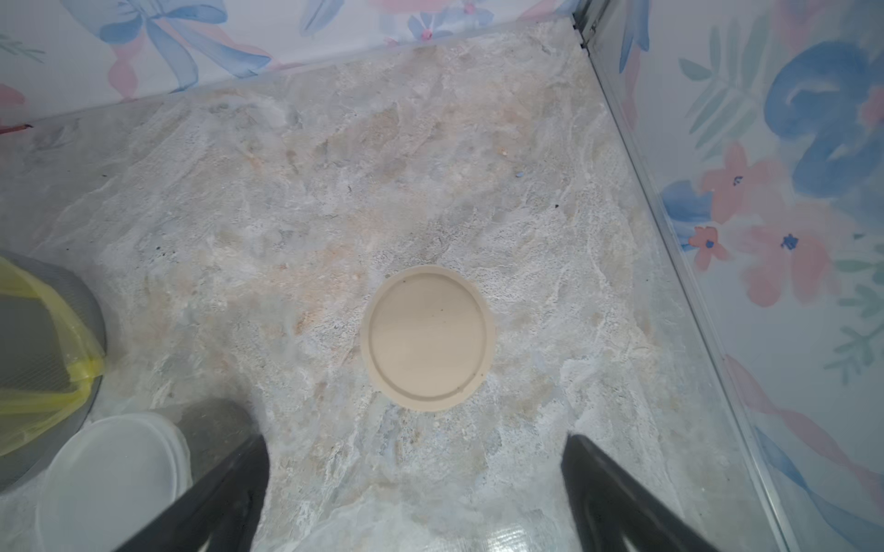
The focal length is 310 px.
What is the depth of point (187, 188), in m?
0.34
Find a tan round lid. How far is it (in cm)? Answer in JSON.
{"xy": [428, 323], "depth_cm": 18.5}
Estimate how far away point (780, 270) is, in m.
0.27
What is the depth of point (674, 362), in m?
0.30
